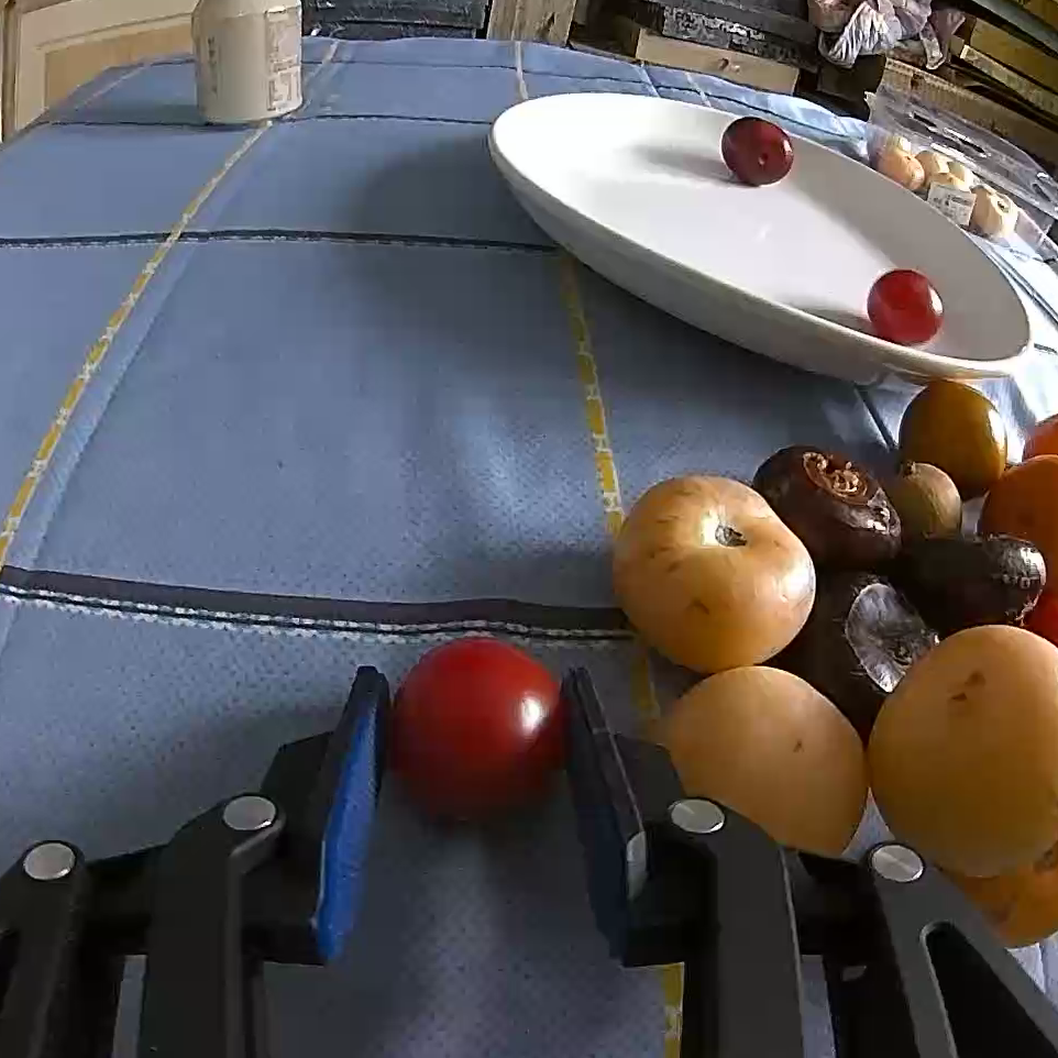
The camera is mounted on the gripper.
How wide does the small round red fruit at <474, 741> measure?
2.8 cm
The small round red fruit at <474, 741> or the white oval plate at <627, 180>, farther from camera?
the white oval plate
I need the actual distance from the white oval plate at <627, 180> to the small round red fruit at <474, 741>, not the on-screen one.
28.5 cm
